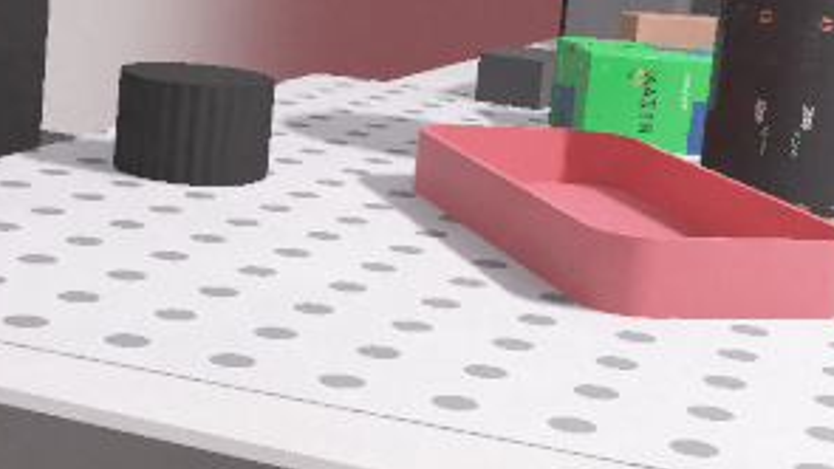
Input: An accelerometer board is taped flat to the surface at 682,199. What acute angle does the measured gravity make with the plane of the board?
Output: roughly 1°
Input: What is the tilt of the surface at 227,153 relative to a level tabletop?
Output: roughly 90°
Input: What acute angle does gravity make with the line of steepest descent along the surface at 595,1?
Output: roughly 0°
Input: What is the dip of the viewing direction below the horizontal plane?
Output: roughly 13°
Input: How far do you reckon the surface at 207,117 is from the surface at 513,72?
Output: roughly 0.226 metres
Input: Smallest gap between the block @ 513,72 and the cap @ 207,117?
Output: roughly 0.189 metres
